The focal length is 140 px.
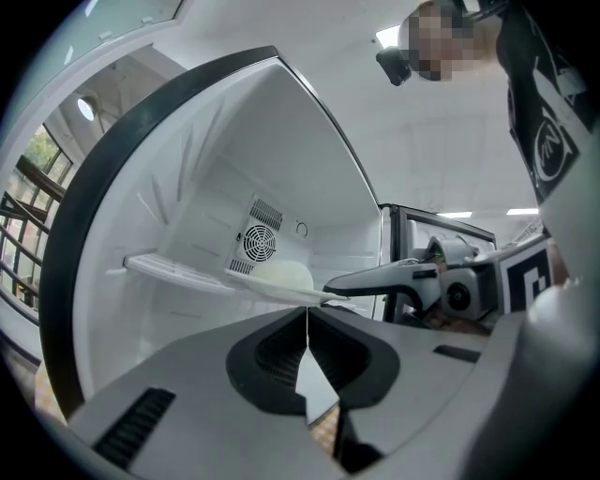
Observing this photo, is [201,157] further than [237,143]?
No

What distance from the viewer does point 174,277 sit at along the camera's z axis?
0.248 ft

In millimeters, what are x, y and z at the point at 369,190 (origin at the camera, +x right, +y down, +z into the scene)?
(143, -104, 276)

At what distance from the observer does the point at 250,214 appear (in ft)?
0.98

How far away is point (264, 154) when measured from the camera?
23.5 cm

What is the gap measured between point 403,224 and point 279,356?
0.36 m

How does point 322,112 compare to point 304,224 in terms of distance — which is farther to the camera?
point 304,224

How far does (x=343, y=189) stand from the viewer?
28.8 cm

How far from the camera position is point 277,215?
0.35 m

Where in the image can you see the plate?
[288,292]

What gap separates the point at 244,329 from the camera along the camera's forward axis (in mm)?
71

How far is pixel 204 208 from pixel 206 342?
0.797 ft

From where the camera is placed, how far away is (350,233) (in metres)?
0.37

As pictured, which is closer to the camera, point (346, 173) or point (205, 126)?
point (205, 126)

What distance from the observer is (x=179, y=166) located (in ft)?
0.28

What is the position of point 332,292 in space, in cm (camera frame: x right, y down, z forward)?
(3.0, 5.3, 13.8)

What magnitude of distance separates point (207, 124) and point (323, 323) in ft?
0.57

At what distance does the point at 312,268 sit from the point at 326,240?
92mm
